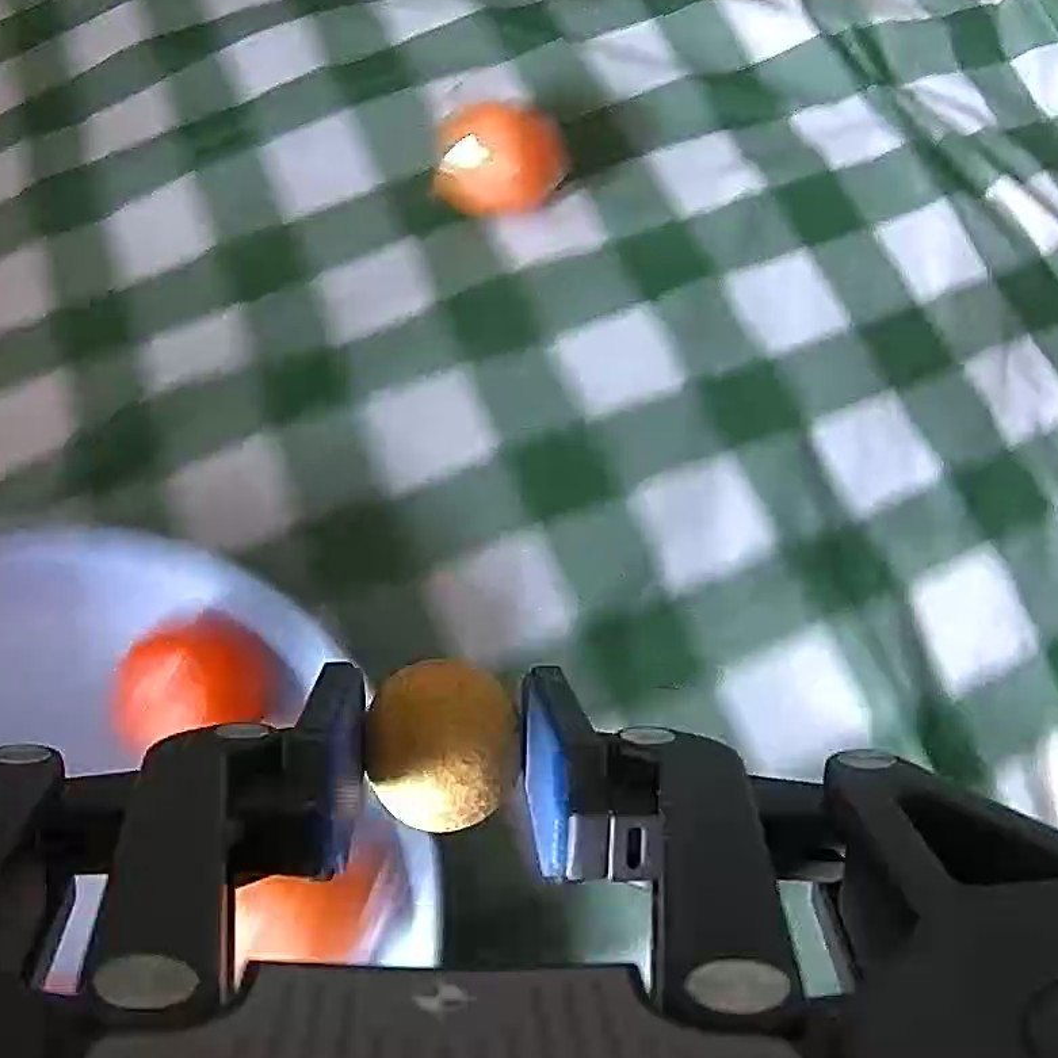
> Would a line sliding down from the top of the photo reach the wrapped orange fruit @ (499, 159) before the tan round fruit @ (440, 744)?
yes
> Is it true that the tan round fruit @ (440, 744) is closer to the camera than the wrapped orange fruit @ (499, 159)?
yes
